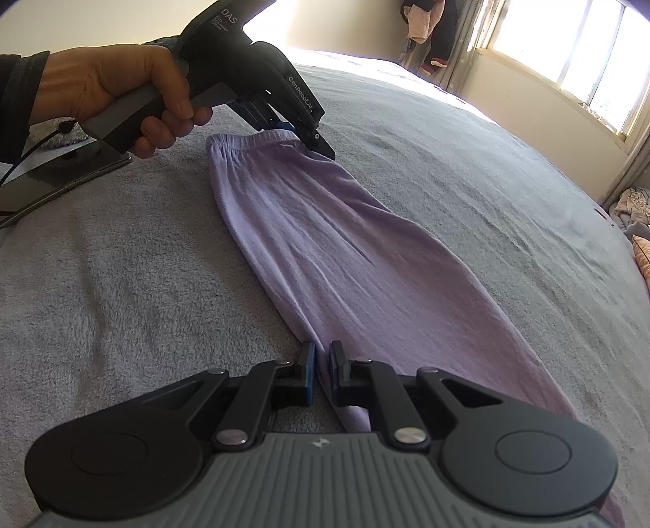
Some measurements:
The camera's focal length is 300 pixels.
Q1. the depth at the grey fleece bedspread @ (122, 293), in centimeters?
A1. about 15.0 centimeters

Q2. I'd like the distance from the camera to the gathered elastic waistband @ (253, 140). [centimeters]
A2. about 27.6 centimeters

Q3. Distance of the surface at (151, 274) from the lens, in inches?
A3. about 6.5 inches

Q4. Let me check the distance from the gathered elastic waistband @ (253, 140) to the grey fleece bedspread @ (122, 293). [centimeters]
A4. about 19.8 centimeters

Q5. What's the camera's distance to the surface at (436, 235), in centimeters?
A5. about 27.7 centimeters

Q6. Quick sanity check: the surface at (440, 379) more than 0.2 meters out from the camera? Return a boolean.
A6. false

